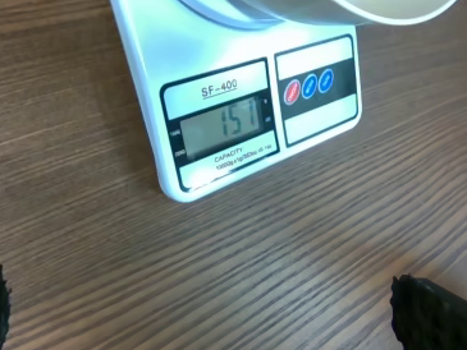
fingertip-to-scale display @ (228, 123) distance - 13.0 centimeters
